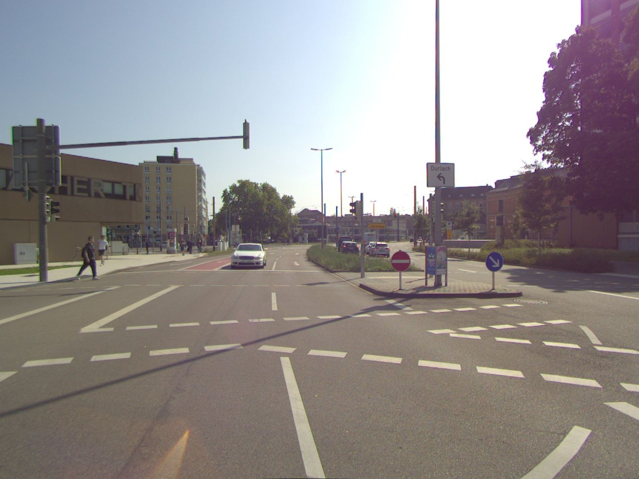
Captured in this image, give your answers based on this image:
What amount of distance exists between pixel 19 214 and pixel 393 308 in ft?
89.9

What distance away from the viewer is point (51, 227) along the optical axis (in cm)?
2706

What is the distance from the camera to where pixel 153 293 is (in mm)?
10530

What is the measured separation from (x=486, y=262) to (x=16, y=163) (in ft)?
58.9

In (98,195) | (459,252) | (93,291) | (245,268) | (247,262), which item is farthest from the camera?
(459,252)

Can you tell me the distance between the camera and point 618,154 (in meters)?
23.7

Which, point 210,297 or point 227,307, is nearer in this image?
point 227,307

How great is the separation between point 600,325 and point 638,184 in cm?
2409

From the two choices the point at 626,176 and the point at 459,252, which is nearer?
the point at 626,176

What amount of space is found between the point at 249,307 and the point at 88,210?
26.4 m

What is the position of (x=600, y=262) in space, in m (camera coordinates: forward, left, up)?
(21.83, -15.27, -1.19)

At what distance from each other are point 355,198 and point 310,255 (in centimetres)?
1397

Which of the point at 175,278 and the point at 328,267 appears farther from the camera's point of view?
the point at 328,267

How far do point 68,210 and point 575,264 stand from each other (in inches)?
1301

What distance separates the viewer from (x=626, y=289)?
13071 mm

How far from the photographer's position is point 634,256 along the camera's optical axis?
26640mm

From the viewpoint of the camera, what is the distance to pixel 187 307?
8.35 meters

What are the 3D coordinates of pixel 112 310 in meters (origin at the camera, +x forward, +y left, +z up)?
(7.75, 4.14, -1.37)

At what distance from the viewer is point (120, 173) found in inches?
1236

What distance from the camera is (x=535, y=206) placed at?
26.9 meters

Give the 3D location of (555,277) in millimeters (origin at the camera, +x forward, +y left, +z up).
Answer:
(16561, -9769, -1521)

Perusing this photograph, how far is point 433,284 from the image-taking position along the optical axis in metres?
12.4

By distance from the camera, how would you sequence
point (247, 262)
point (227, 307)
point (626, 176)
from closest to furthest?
point (227, 307) < point (247, 262) < point (626, 176)
